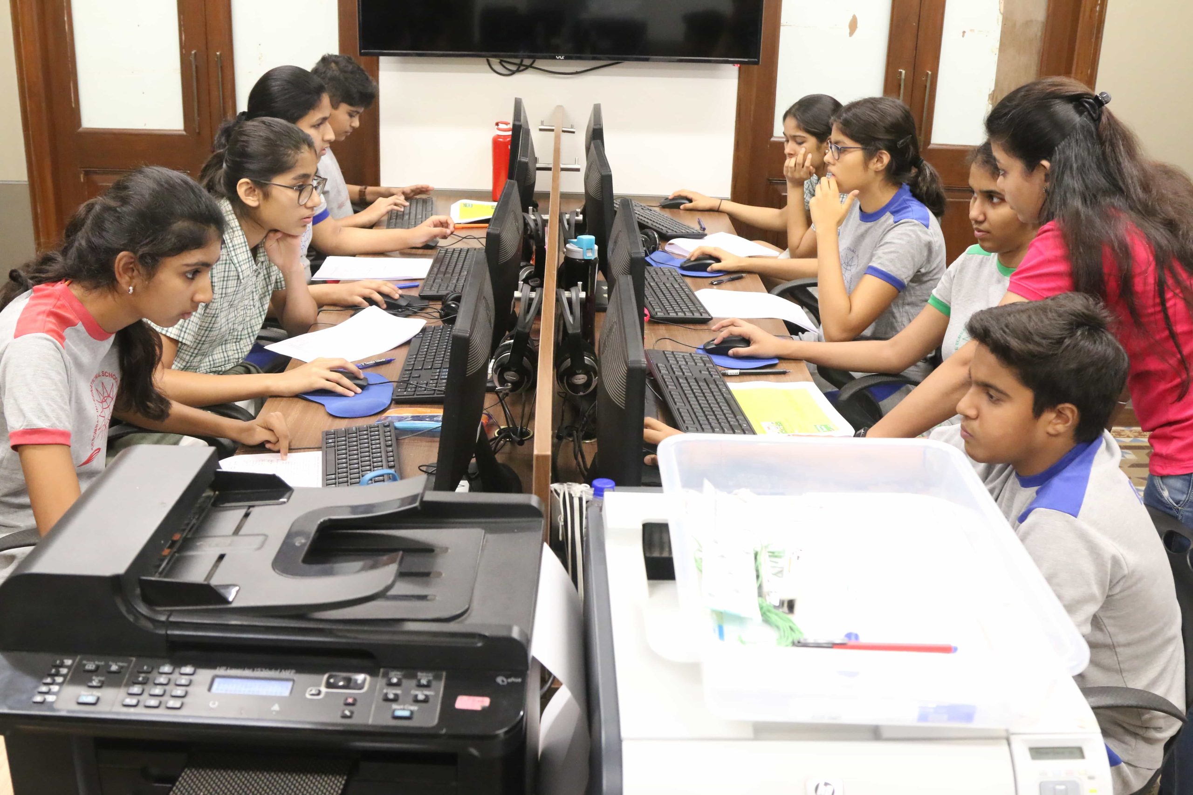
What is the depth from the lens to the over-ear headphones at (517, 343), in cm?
202.3
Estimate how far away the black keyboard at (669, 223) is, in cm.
349.6
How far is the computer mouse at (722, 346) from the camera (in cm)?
239.3
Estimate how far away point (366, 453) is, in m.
1.81
